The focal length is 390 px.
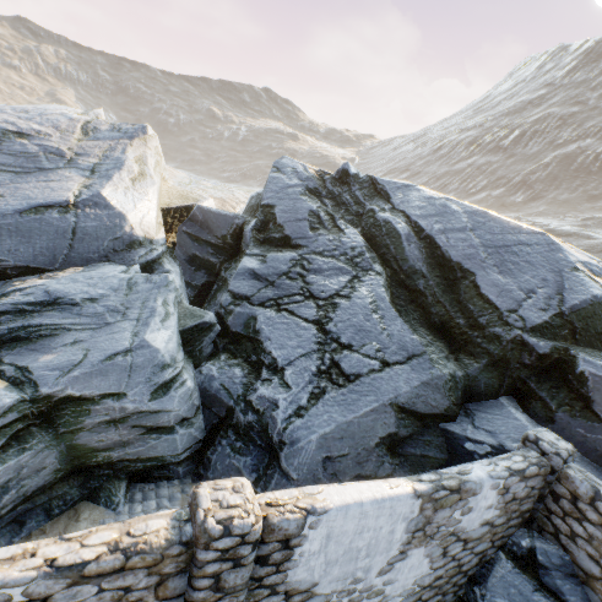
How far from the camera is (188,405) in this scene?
27.5ft

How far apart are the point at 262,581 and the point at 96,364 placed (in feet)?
15.4

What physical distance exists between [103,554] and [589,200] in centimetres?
7391

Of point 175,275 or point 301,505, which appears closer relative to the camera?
point 301,505

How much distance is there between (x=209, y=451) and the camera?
8938mm

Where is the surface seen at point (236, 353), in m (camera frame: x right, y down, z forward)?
(-1.60, 1.29, 9.87)

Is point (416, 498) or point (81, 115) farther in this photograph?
point (81, 115)

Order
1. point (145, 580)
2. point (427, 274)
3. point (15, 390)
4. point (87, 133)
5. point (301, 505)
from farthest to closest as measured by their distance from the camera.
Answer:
point (87, 133)
point (427, 274)
point (15, 390)
point (301, 505)
point (145, 580)

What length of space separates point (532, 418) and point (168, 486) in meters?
8.27

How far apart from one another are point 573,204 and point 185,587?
7207cm

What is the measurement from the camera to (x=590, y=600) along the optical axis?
6458 mm

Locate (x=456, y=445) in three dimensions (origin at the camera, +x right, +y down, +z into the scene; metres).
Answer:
(3.53, 3.24, 8.92)

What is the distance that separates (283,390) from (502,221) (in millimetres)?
8692

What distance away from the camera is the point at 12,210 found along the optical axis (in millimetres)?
10386

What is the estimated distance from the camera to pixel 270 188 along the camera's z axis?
46.3 ft

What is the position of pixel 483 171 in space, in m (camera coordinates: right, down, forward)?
(35.09, -25.01, 73.13)

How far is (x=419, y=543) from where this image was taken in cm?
609

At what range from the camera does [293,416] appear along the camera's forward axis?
7.87 meters

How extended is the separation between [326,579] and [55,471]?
207 inches

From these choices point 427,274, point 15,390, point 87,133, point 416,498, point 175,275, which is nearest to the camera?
point 416,498

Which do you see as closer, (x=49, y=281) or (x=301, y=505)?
(x=301, y=505)

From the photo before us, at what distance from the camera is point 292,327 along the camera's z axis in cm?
945

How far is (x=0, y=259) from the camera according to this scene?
10106 mm
